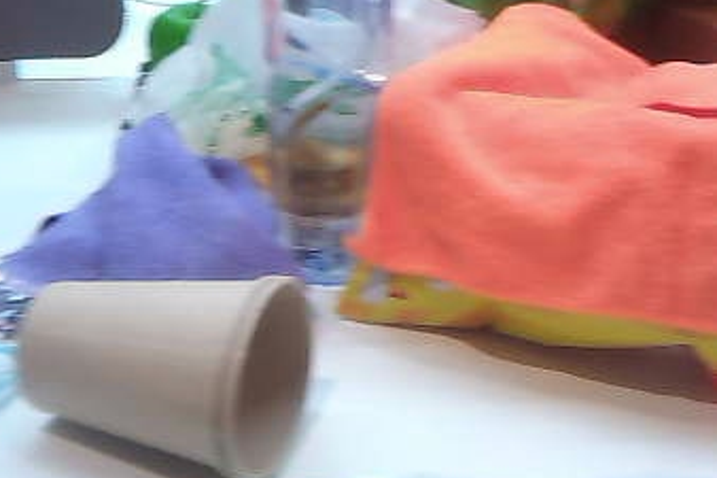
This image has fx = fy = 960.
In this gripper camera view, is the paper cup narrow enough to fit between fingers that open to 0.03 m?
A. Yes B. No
B

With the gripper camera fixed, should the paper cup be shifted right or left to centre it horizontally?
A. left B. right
B

